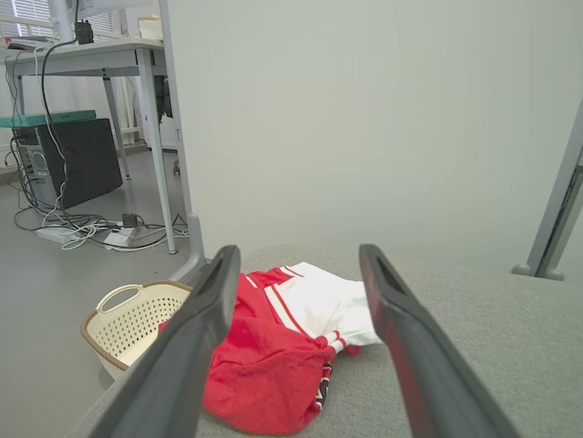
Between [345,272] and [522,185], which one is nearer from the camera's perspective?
[345,272]

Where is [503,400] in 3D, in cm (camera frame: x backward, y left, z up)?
(-22.9, -17.6, -15.1)

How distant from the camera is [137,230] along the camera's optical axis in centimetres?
151.6

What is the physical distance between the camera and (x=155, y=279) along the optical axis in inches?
44.81

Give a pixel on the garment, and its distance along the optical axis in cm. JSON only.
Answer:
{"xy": [282, 348], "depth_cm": 23.3}

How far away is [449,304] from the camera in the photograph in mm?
354

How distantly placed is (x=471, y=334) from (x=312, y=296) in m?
0.174

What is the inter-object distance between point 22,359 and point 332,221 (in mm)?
921

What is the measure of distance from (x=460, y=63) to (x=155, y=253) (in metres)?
1.276

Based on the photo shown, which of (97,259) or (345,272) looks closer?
(345,272)

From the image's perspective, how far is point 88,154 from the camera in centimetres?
188.8

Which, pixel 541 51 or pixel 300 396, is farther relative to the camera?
pixel 541 51

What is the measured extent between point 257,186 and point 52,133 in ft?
4.621

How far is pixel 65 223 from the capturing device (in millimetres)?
1543

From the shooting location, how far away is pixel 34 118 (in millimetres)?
1535

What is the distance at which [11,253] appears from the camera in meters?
1.327

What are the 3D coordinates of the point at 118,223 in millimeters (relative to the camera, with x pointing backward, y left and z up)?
(-1493, 838, -25)

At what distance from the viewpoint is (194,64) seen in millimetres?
835
